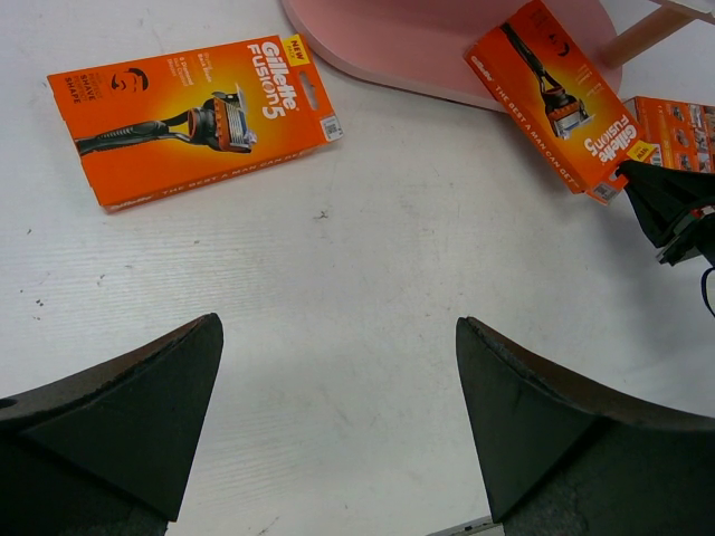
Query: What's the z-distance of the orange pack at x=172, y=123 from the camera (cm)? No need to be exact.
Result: Its depth is about 33 cm.
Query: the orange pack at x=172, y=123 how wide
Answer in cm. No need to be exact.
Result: Around 10 cm, I'd say.
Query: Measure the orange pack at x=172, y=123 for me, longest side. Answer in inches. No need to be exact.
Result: Somewhere around 8 in.
